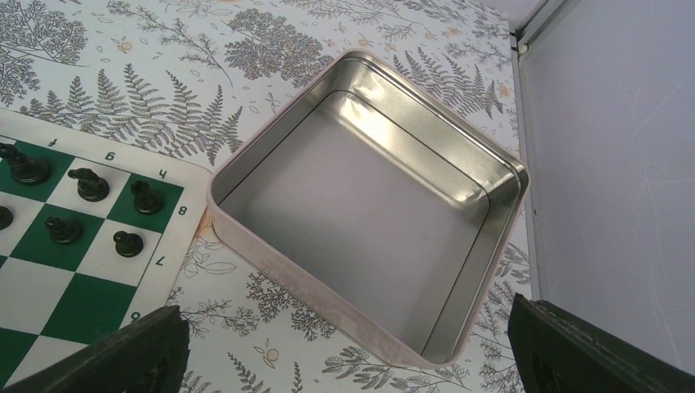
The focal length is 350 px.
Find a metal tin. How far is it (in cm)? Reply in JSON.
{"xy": [365, 196], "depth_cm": 29.7}
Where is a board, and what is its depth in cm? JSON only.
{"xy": [78, 290], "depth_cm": 21.2}
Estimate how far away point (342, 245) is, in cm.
27.3
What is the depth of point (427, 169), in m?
0.325
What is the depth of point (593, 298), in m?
0.301
